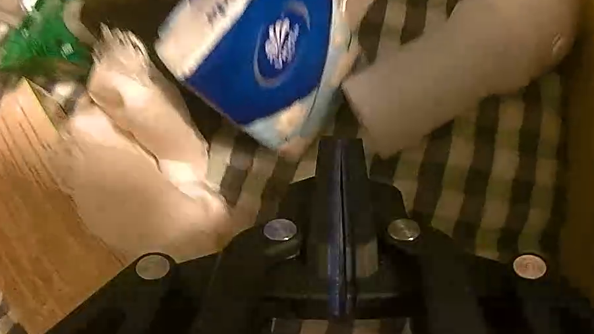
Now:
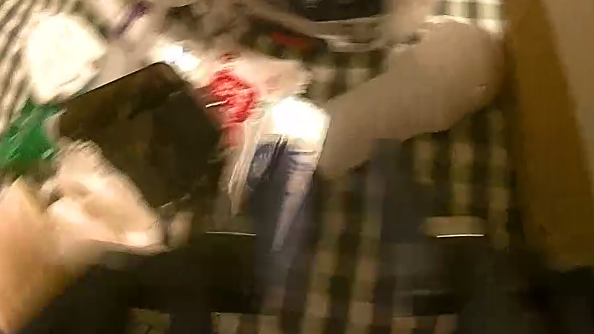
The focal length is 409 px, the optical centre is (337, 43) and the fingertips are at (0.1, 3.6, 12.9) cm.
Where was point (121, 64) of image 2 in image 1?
out of view
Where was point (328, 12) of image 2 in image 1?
out of view
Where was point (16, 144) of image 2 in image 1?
[24, 43]
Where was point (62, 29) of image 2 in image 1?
out of view
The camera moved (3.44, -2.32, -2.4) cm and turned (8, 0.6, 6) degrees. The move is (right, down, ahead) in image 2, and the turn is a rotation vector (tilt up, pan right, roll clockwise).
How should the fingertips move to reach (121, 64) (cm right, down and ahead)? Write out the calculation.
Same point in image 1: out of view, so can't triangulate
Estimated depth ≈ 22.6 cm
Right of the camera ≈ -13.3 cm
Down from the camera ≈ 1.3 cm
Offset = (right, down, depth) − fingertips = (-13.3, 1.3, 22.6) − (0.1, 3.6, 12.9) = (-13.4, -2.3, 9.7) cm
Between the fingers? no
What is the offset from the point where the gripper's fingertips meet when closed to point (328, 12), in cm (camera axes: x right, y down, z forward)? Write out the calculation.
Same point in image 1: out of view, so can't triangulate
Estimated depth ≈ 19.3 cm
Right of the camera = (x − centre x) × depth ÷ focal length = (328 − 337) × 19.3 ÷ 409 = -0.4 cm
Down from the camera = (y − centre y) × depth ÷ focal length = (12 − 43) × 19.3 ÷ 409 = -1.5 cm
Offset = (right, down, depth) − fingertips = (-0.4, -1.5, 19.3) − (0.1, 3.6, 12.9) = (-0.5, -5.1, 6.4) cm
Between the fingers? no
